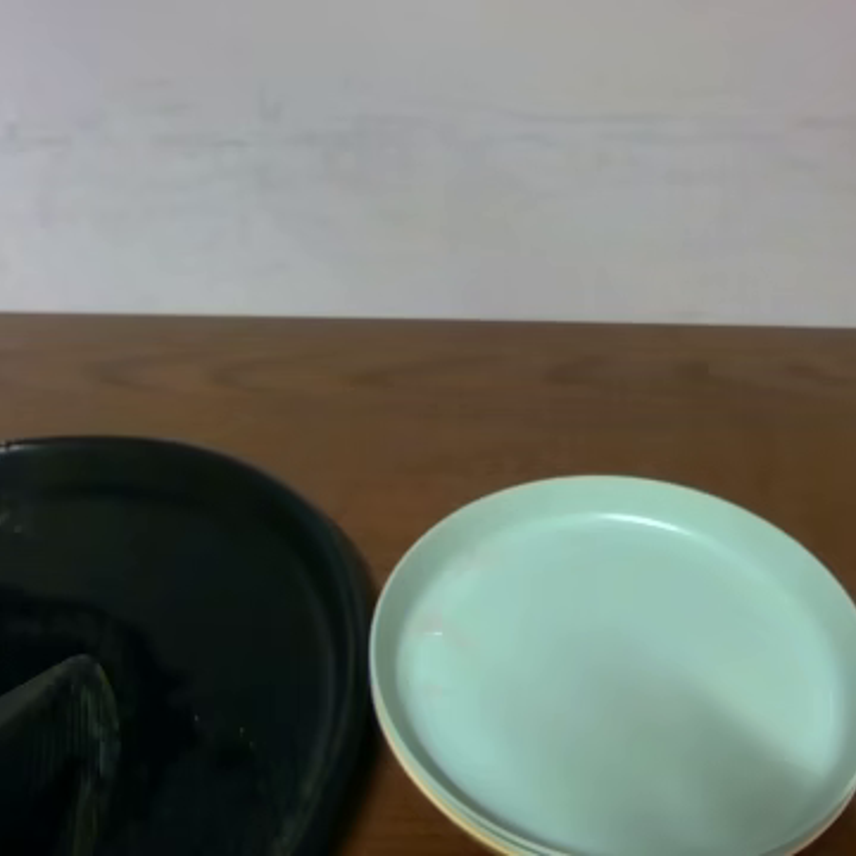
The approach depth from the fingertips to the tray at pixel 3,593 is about 0.21 meters.
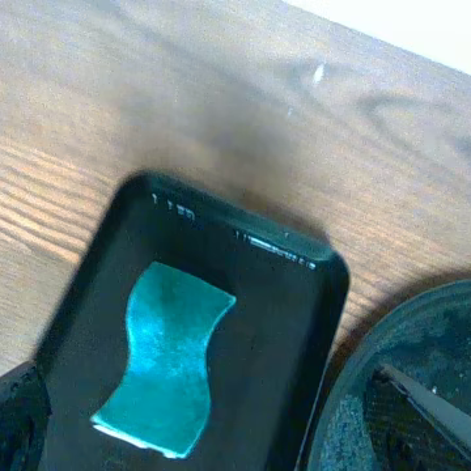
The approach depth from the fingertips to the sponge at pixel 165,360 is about 0.15 meters.
